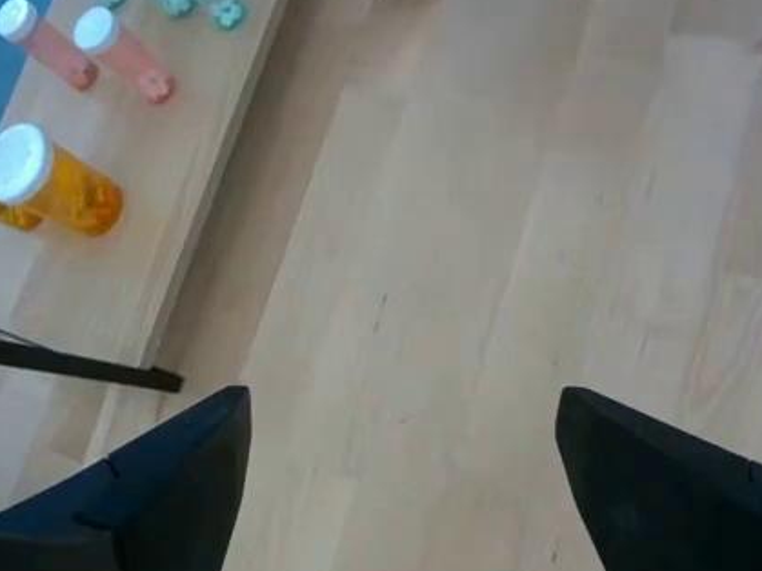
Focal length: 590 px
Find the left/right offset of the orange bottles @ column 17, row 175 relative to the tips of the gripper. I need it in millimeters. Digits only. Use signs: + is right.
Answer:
-188
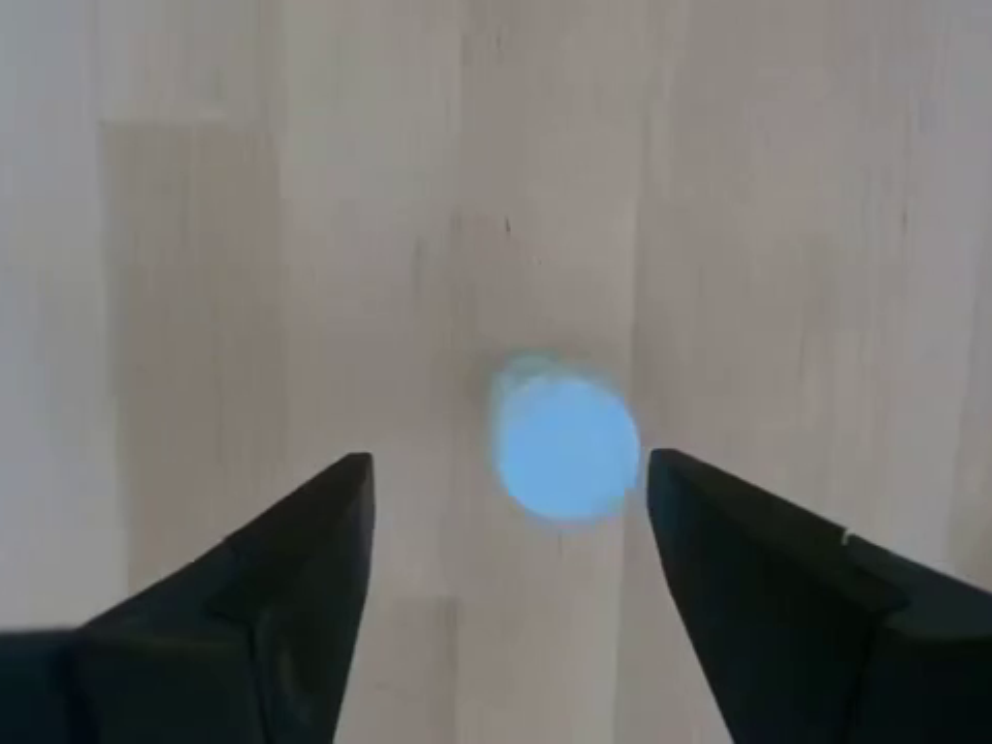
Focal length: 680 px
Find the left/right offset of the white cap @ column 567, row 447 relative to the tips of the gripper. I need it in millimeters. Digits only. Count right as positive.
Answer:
10
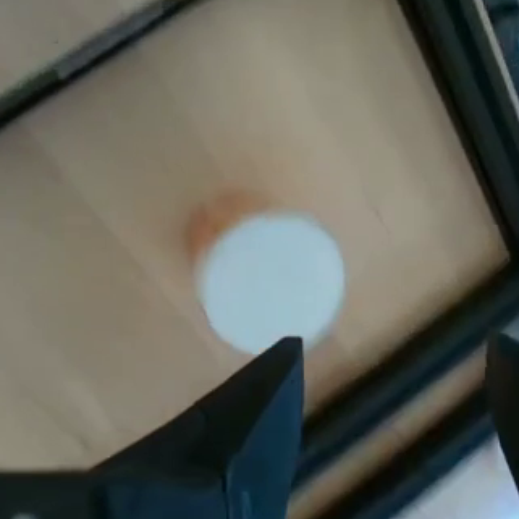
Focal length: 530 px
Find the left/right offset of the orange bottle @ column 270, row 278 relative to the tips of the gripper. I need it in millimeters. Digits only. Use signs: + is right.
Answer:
-31
